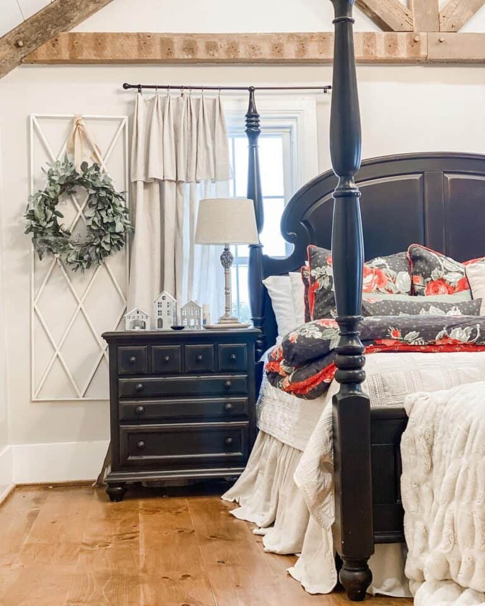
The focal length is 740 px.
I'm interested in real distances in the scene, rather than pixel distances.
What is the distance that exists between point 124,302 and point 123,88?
4.13ft

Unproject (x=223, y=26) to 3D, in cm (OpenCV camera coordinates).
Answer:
(-12, -166, 445)

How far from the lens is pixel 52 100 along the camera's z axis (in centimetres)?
434

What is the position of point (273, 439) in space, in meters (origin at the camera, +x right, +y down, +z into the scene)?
(0.14, 0.63, 3.42)

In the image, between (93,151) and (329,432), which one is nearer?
(329,432)

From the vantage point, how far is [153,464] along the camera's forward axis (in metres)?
3.74

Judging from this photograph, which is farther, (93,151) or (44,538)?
(93,151)

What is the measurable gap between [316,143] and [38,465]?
2.50m

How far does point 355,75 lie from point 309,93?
2179mm

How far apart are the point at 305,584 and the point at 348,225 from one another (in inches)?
45.2

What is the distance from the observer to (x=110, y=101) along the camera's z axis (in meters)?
4.37

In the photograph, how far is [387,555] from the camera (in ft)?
7.66

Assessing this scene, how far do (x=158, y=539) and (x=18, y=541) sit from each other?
0.58m

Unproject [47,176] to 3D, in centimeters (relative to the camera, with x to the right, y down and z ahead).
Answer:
(-113, -73, 429)

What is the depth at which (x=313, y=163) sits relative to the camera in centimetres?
448

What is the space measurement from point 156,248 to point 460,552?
2.75 m

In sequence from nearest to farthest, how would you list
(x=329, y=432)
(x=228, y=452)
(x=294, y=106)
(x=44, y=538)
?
(x=329, y=432) < (x=44, y=538) < (x=228, y=452) < (x=294, y=106)

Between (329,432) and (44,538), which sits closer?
(329,432)

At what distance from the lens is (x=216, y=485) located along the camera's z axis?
402 cm

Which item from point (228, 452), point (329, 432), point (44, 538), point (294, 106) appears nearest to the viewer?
point (329, 432)

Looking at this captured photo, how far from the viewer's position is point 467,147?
4559 millimetres

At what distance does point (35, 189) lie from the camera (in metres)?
4.30

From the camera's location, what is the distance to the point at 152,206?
4312 mm
